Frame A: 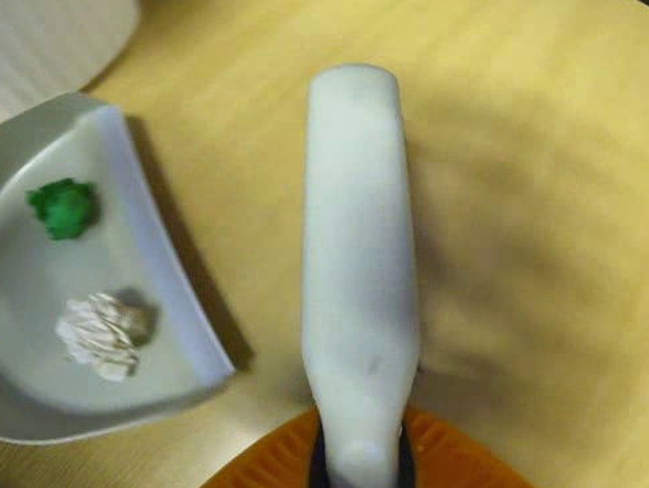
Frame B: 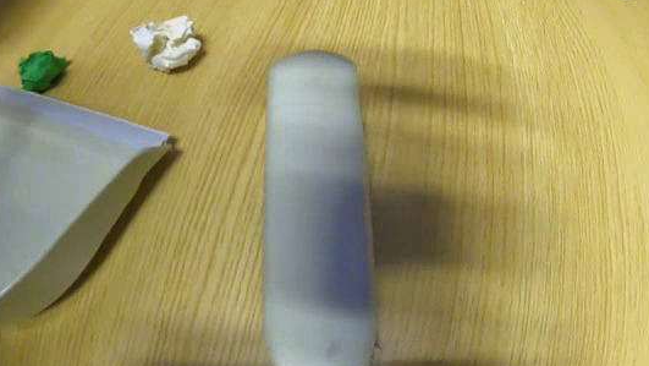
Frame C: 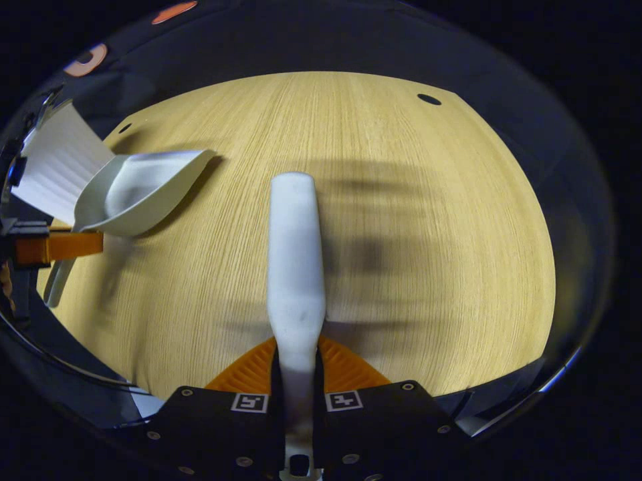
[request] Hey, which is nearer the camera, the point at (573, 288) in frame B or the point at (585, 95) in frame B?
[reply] The point at (573, 288) in frame B is in front.
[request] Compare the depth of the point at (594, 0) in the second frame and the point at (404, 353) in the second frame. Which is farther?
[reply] The more distant is the point at (594, 0) in the second frame.
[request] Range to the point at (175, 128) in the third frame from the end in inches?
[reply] Looks like 9.4 inches.
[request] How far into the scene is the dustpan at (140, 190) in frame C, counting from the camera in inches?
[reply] It's 7.6 inches away.
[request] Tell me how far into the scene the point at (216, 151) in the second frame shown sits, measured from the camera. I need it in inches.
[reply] Roughly 6.6 inches.
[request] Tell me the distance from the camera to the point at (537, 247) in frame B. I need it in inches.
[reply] Roughly 5.7 inches.
